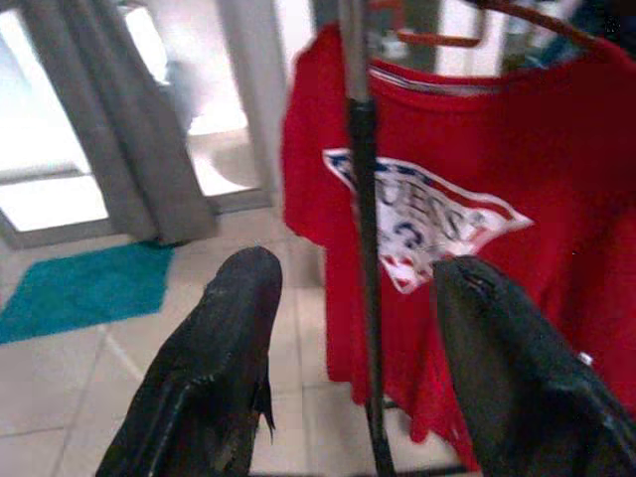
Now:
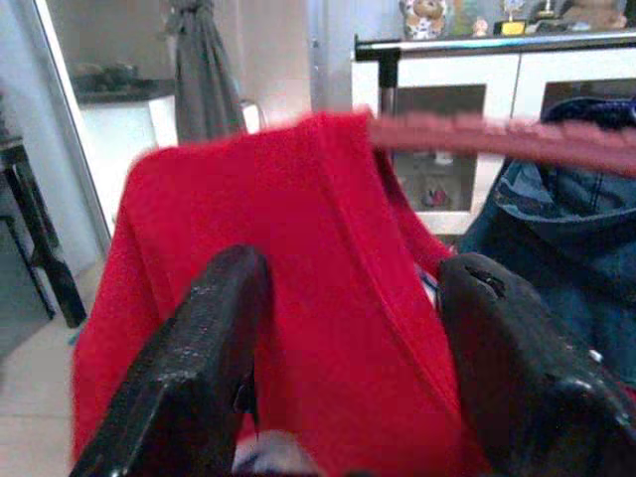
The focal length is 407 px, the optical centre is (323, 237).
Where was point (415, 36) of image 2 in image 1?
out of view
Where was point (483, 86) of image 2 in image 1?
out of view
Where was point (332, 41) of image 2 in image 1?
out of view
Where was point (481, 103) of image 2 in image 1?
out of view
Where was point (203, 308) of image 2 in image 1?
on the gripper
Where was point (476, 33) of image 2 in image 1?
out of view
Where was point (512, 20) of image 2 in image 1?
out of view
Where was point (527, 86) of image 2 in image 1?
out of view
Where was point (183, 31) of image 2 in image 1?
out of view
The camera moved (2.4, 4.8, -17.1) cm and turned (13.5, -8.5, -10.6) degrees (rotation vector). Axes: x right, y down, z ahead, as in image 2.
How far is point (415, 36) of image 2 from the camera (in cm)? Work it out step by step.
In image 1: out of view, so can't triangulate
Depth ~ 100.8 cm
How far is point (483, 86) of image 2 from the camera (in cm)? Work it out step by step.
In image 1: out of view, so can't triangulate
Depth ~ 88.8 cm
